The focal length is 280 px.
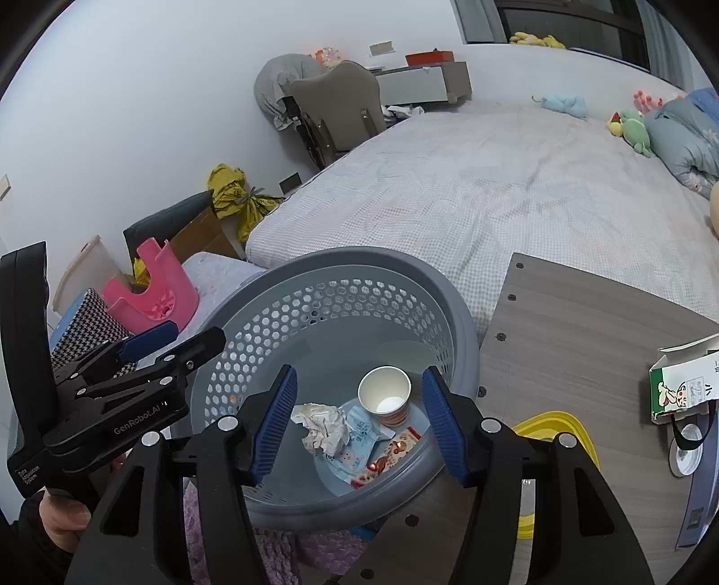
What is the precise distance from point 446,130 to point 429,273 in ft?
2.98

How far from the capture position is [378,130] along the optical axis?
1.13m

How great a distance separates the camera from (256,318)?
30.3cm

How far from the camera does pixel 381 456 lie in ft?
1.10

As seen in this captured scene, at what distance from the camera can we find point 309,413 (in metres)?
0.35

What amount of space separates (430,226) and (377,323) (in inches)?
9.22

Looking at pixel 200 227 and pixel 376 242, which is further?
pixel 200 227

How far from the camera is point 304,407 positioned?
1.178 ft

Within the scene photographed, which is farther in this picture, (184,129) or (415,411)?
(184,129)

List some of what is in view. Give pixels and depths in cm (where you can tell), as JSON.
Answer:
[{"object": "milk carton", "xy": [683, 383]}, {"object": "yellow lid", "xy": [557, 428], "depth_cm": 12.5}, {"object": "wooden table", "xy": [575, 333], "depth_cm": 16.7}]

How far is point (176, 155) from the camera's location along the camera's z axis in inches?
40.15

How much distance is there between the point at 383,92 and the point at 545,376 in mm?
1474

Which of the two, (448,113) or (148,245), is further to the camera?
(448,113)

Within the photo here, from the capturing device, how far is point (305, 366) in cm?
36.1

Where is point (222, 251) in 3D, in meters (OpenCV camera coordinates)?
(-0.610, -0.218, 1.106)

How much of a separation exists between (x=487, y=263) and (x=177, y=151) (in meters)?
1.46

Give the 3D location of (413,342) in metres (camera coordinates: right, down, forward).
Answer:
(0.059, 0.046, 0.300)

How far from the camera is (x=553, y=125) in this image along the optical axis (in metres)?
0.74
